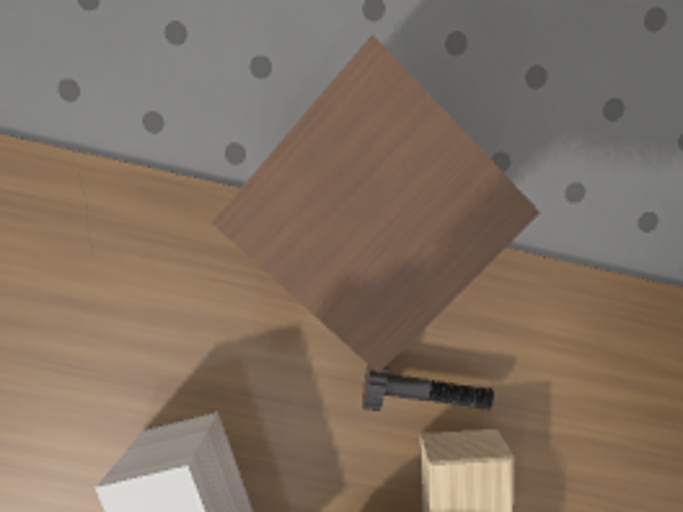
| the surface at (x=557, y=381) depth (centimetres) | 20.1 |
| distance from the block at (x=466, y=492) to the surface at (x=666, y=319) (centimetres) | 9.4 |
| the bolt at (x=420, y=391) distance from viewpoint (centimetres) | 18.8 |
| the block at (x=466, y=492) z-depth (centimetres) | 18.1 |
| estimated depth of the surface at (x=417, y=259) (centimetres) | 14.0 |
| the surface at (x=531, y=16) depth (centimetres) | 18.9 |
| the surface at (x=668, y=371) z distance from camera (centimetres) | 20.0 |
